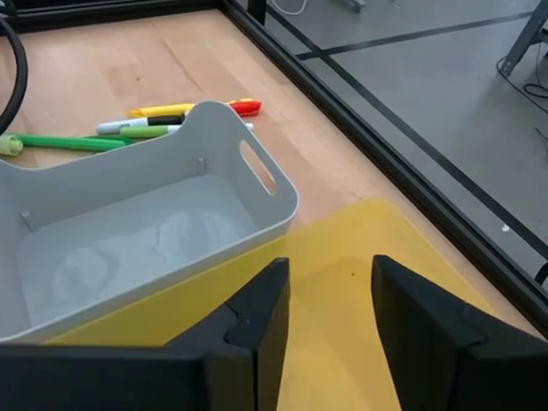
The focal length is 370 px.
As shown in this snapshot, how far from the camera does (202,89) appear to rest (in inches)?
17.77

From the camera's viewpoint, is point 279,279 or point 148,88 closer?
point 279,279

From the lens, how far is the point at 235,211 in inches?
13.12

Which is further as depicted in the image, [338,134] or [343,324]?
[338,134]

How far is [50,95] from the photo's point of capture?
41.6cm

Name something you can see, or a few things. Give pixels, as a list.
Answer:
- yellow tray [383, 247]

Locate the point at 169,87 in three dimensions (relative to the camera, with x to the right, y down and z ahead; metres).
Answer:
(-0.124, -0.141, 0.447)

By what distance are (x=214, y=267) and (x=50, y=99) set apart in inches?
12.50

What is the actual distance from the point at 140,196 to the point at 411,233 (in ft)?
0.751

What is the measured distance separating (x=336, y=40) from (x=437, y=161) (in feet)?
3.693

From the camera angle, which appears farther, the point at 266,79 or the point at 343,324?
the point at 266,79

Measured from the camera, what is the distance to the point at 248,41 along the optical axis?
0.533m

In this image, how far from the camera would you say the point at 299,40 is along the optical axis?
2.309 m

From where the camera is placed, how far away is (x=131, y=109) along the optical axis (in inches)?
16.30

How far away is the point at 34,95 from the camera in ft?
1.354

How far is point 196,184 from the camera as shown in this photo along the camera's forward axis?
0.348 metres

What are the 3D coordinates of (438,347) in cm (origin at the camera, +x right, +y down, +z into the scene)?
(2.9, 2.5, 6.4)

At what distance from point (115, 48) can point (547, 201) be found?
185.3 centimetres
